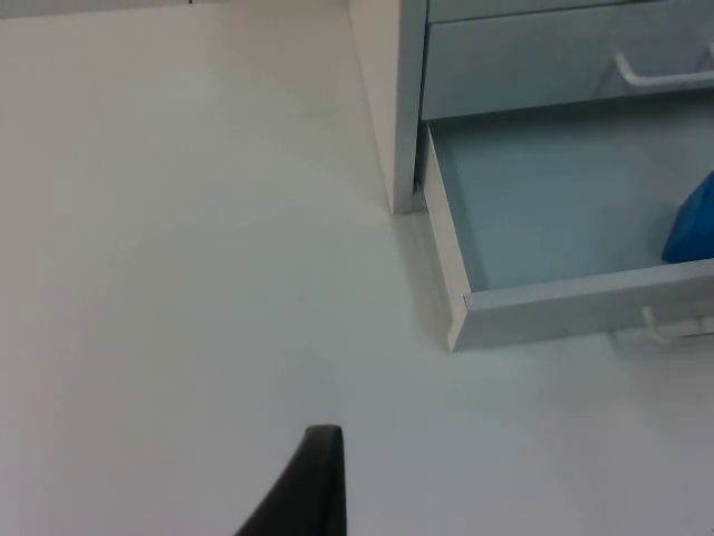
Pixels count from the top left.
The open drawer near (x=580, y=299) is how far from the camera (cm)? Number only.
42.2
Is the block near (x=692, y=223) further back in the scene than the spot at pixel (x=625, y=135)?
Nope
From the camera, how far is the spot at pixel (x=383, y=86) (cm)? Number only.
48.1
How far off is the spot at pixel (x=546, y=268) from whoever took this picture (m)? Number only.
0.491
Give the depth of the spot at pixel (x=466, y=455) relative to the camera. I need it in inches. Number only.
17.2
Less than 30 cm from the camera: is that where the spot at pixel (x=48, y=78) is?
Nope
